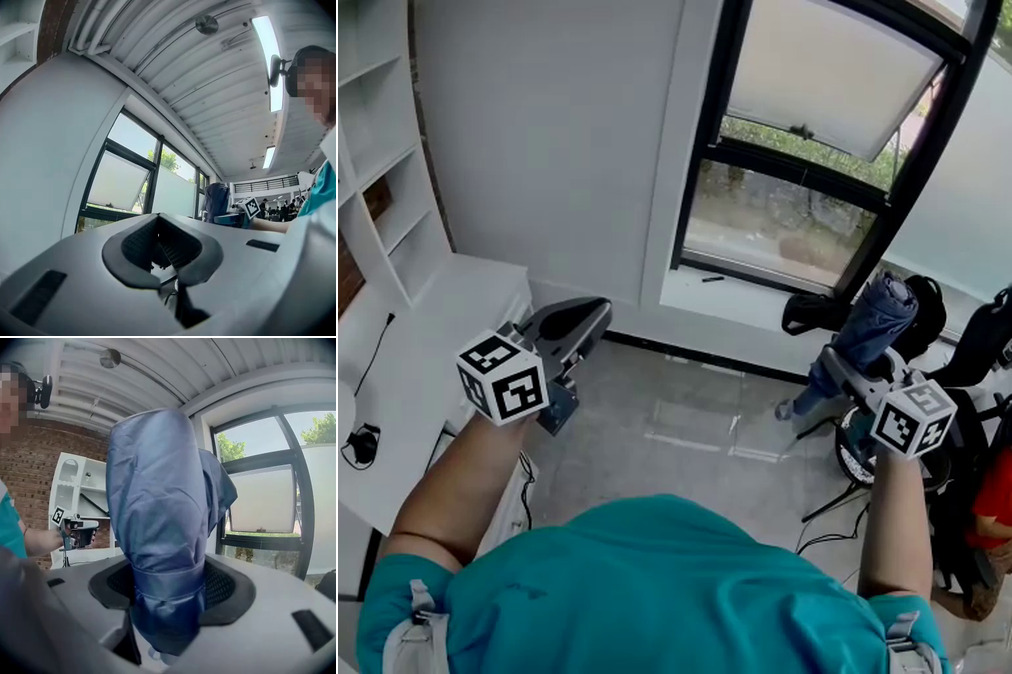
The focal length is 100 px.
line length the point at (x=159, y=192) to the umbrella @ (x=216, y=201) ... 5ft
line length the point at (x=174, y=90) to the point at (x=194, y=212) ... 9ft
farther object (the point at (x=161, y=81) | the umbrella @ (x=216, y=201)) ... the point at (x=161, y=81)
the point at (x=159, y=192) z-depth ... 6ft
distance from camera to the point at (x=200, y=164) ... 10ft
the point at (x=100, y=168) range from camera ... 4ft
